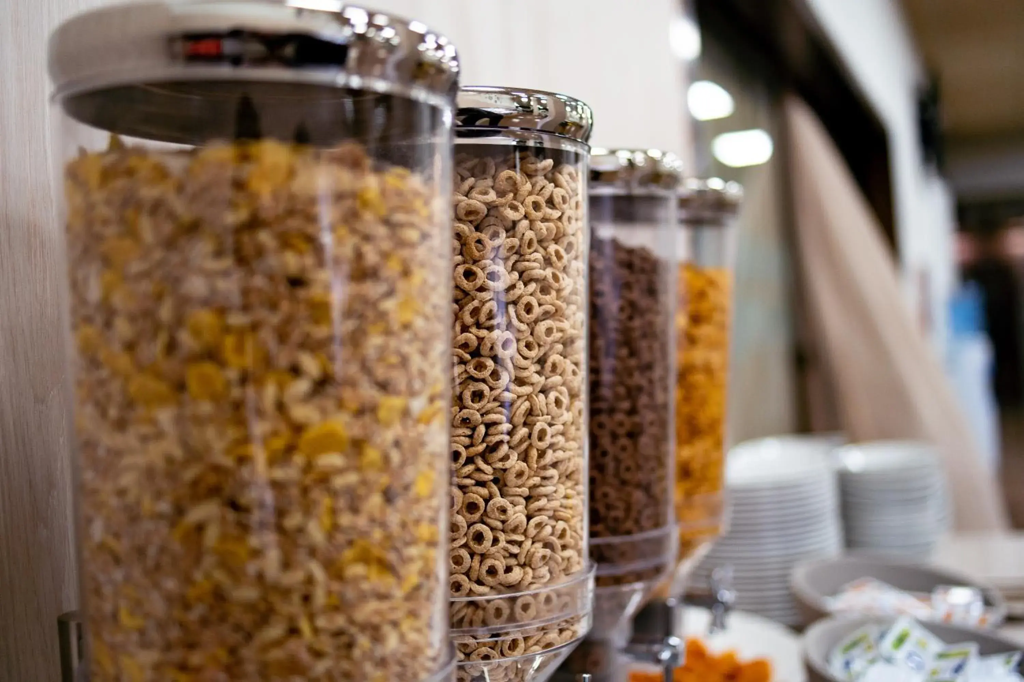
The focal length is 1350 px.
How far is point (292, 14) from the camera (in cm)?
86.9
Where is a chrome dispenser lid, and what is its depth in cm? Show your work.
Location: (523, 112)
Edges: (457, 103), (593, 120)
Size in pixels = sqrt((593 - 457)^2 + (120 - 103)^2) = 137 px
Actual size: about 10.3 cm
Distance = focal length * actual size / size in pixels = 1350 * 10.3 / 137 = 101.5 cm
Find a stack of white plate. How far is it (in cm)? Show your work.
Location: (776, 520)
Edges: (750, 610), (799, 436)
Size in pixels = sqrt((799 - 750)^2 + (610 - 436)^2) = 181 px
Actual size: about 26.6 cm
Distance = focal length * actual size / size in pixels = 1350 * 26.6 / 181 = 198.4 cm
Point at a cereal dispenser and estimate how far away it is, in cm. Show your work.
Location: (701, 365)
Edges: (680, 592), (714, 178)
Size in pixels = sqrt((714 - 680)^2 + (592 - 178)^2) = 415 px
Actual size: about 40.7 cm
Distance = focal length * actual size / size in pixels = 1350 * 40.7 / 415 = 132.4 cm
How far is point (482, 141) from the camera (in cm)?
101.3
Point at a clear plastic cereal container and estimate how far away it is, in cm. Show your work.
Location: (632, 364)
Edges: (632, 582), (635, 152)
Size in pixels = sqrt((635 - 632)^2 + (582 - 152)^2) = 430 px
Actual size: about 37.4 cm
Distance = focal length * actual size / size in pixels = 1350 * 37.4 / 430 = 117.4 cm
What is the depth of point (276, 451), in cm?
87.3
